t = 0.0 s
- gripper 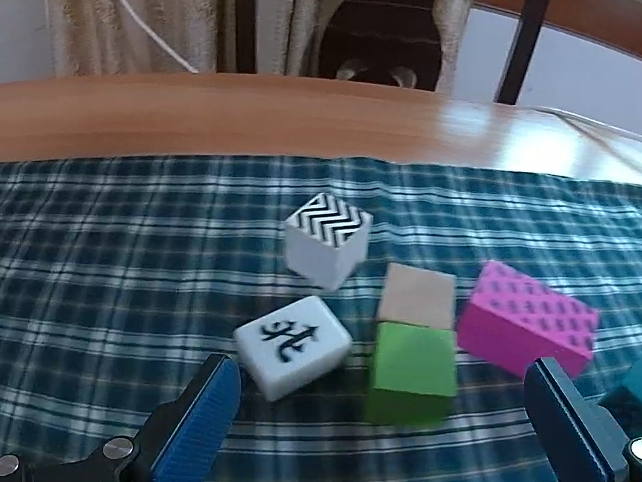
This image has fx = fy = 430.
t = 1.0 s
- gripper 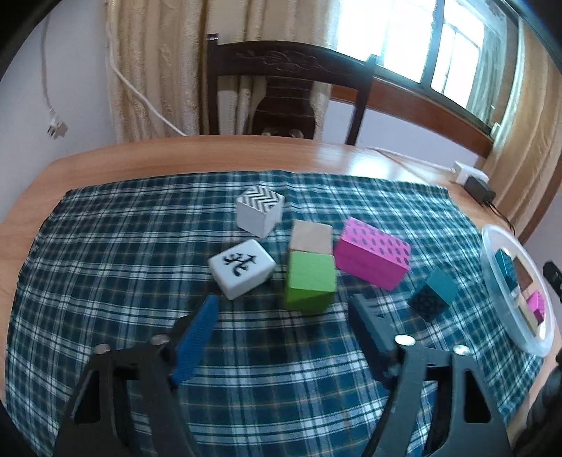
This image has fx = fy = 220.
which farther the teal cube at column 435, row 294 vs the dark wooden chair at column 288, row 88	the dark wooden chair
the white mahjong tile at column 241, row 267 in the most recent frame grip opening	4.1 cm
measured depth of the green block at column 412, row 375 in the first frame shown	14.7 cm
